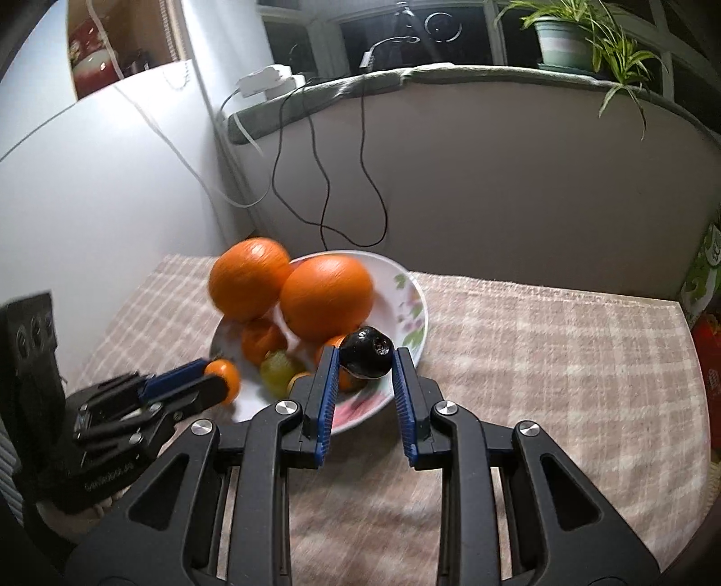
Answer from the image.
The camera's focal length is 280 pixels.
Is the plate at x=408, y=289 in front of the surface at x=505, y=231, as seen from the camera?

yes

Range to the surface at x=406, y=281 (meters)?

about 0.220 metres

The surface at x=481, y=254 or the surface at x=301, y=364, which one's closer?

the surface at x=301, y=364

How far apart, point to point, are the plate at x=408, y=289 and the surface at x=406, y=281 (meters)?

about 0.008 metres

